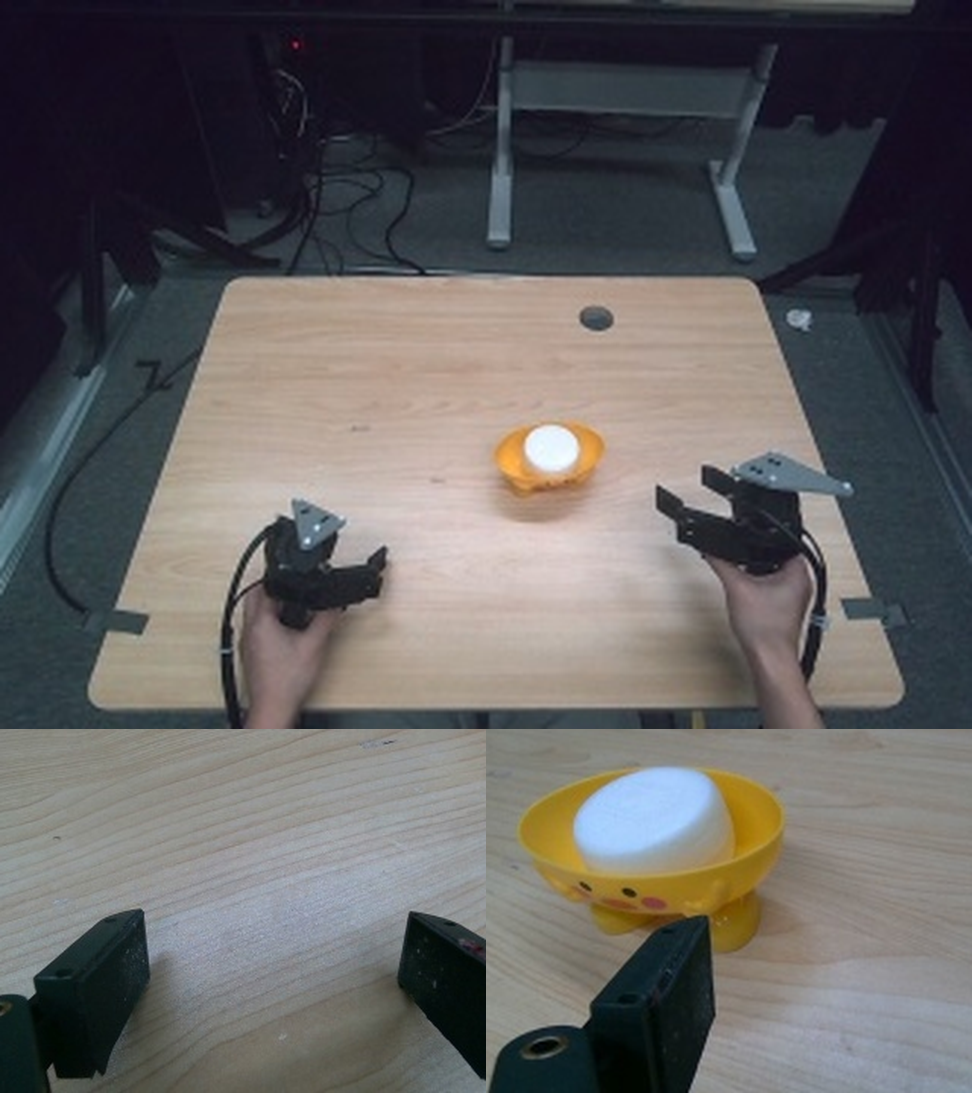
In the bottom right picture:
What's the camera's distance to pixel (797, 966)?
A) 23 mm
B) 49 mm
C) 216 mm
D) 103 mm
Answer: C
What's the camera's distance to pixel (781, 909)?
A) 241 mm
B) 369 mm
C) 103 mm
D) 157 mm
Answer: A
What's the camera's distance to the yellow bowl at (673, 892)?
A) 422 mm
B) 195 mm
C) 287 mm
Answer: B
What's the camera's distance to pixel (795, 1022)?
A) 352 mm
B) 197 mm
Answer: B
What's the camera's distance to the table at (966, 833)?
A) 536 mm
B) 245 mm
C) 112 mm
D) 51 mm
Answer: B
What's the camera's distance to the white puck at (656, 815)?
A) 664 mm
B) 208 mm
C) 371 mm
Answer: B
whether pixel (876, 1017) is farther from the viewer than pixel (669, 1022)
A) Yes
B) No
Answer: A
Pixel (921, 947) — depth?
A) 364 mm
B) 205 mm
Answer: B
